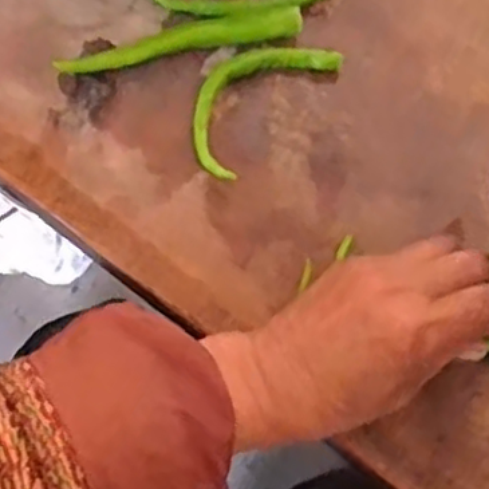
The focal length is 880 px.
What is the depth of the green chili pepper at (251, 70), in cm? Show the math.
Endpoints: (332, 50), (210, 176)
Real span ~ 9.4 cm
Apparent span = sqrt((332 - 210)**2 + (176 - 50)**2) = 175 px
Depth = focal length * real span / apparent span = 880 * 9.4 / 175 = 47.3 cm
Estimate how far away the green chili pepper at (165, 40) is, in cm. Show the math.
Endpoints: (55, 64), (302, 20)
Real span ~ 13.7 cm
Apparent span = sqrt((302 - 55)**2 + (64 - 20)**2) = 251 px
Depth = focal length * real span / apparent span = 880 * 13.7 / 251 = 48.0 cm
